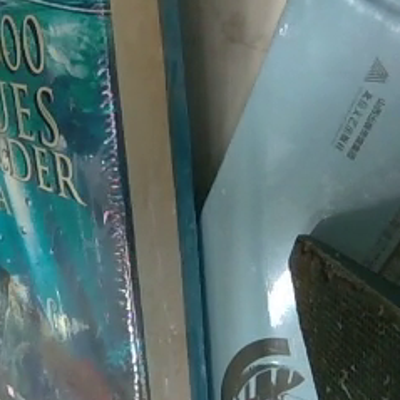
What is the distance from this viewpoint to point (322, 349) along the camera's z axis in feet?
0.440

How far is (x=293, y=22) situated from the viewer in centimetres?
14.0

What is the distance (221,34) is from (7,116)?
64mm

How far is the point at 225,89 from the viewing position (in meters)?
0.174

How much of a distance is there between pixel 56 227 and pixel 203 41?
2.53 inches

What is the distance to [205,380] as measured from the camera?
18.6 cm

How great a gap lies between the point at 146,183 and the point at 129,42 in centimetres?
3.3

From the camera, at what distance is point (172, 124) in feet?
0.510

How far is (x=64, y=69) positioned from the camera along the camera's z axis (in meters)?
0.153

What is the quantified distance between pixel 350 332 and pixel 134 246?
2.26 inches

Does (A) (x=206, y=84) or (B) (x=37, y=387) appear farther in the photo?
(B) (x=37, y=387)

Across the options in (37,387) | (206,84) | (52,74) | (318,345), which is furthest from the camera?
(37,387)

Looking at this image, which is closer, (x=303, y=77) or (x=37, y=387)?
(x=303, y=77)

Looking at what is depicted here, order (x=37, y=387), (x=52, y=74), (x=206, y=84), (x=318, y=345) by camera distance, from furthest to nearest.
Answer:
(x=37, y=387), (x=206, y=84), (x=52, y=74), (x=318, y=345)

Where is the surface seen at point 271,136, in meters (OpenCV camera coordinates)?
(0.016, -0.015, 0.154)

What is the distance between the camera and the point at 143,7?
140 mm

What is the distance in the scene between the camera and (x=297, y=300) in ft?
0.499

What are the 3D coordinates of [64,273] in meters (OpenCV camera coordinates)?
(-0.038, 0.021, 0.183)

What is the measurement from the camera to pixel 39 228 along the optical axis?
18.6 cm

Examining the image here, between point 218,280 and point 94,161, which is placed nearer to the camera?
point 94,161

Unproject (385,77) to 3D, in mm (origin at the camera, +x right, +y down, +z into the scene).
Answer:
(36, -24, 132)

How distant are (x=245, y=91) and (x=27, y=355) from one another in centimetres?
11.9

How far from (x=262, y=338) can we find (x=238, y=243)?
26 mm
